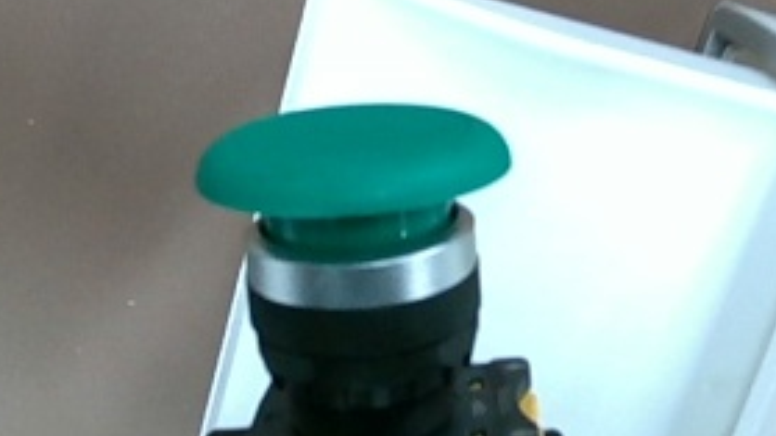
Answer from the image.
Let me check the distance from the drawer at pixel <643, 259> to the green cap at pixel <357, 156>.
Approximately 0.300 meters.
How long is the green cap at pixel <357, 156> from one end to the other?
Approximately 0.036 meters.
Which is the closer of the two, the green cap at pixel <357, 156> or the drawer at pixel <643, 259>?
The green cap.
